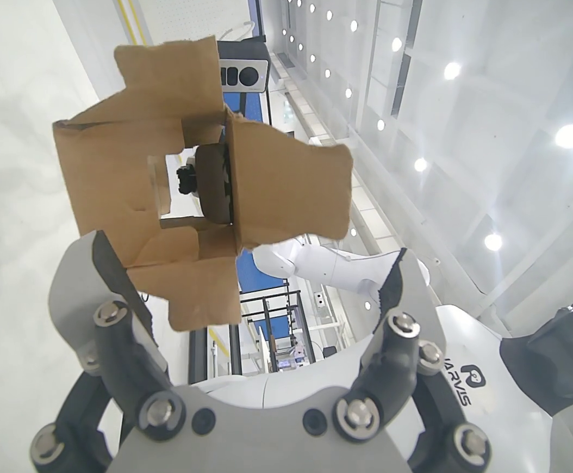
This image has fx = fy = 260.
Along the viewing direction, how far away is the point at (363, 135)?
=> 6171 mm
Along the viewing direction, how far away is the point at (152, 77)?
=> 94 mm
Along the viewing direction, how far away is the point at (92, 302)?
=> 74 mm
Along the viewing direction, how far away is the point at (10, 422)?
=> 182 mm
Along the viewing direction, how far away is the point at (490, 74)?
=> 3493 mm
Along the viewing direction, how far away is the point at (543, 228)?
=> 3456 mm
